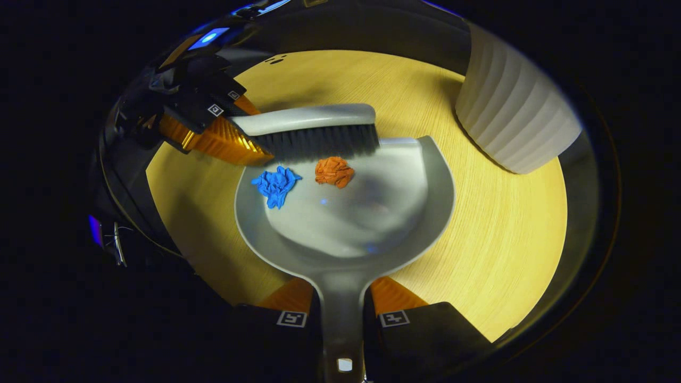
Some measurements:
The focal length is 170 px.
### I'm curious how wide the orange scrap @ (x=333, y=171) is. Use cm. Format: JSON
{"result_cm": 3.8}

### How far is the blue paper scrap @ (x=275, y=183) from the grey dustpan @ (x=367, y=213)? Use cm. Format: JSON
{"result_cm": 9.7}

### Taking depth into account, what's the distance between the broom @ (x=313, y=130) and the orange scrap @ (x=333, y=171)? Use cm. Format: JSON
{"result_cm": 4.8}

